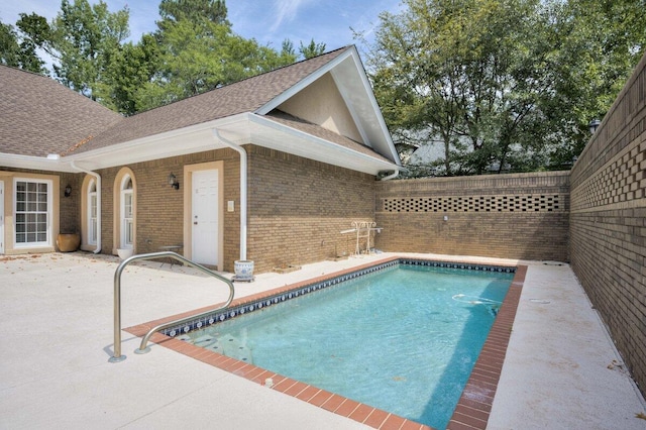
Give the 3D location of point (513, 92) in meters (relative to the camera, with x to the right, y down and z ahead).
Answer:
(7.60, -4.90, 14.09)

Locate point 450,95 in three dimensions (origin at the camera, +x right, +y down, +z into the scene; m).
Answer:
(5.96, -5.59, 16.48)

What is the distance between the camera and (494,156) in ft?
52.1

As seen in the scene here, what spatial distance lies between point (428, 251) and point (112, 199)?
10.6m

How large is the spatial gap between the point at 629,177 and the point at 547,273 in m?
5.84

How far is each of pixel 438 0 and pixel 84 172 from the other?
53.9 ft

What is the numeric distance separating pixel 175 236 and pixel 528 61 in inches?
564

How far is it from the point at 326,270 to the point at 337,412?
614 centimetres

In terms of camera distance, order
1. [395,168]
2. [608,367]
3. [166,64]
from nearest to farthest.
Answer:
[608,367] < [395,168] < [166,64]

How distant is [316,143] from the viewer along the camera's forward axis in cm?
855

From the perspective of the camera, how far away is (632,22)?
44.9 ft

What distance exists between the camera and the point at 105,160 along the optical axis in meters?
11.1

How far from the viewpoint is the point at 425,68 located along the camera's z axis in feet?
52.4

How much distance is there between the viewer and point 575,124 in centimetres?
1391

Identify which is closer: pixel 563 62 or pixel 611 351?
pixel 611 351

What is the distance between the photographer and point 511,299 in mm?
5781

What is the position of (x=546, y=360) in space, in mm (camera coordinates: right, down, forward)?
(2185, 1425, 3449)

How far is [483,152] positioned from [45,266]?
51.7 ft

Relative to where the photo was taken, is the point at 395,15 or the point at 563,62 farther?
the point at 395,15

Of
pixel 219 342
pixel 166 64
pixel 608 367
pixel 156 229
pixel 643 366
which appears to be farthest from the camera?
pixel 166 64

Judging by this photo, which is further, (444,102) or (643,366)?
(444,102)

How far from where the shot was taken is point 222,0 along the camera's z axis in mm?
31250

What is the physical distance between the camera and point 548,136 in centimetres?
1488
